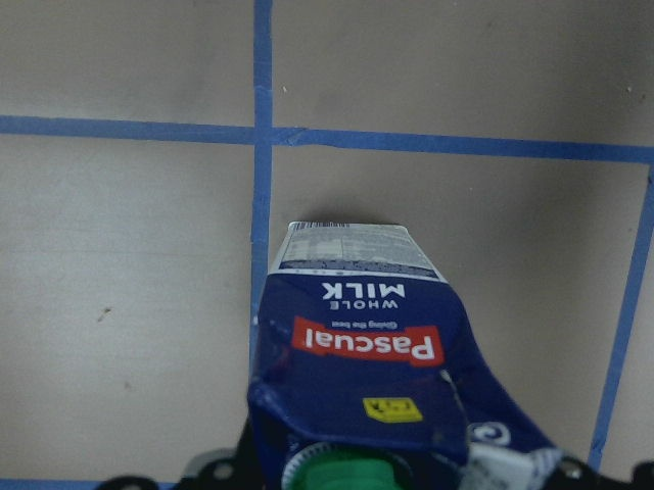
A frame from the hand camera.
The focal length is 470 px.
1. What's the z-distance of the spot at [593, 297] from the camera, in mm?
about 305 millimeters
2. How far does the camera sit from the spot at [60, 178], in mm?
about 272 millimeters
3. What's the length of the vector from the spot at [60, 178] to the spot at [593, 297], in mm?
about 335 millimeters
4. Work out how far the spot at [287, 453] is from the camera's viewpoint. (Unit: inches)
about 4.4 inches
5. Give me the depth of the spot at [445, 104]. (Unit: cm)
about 27.2 centimeters
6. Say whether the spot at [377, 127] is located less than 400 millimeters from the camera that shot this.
yes
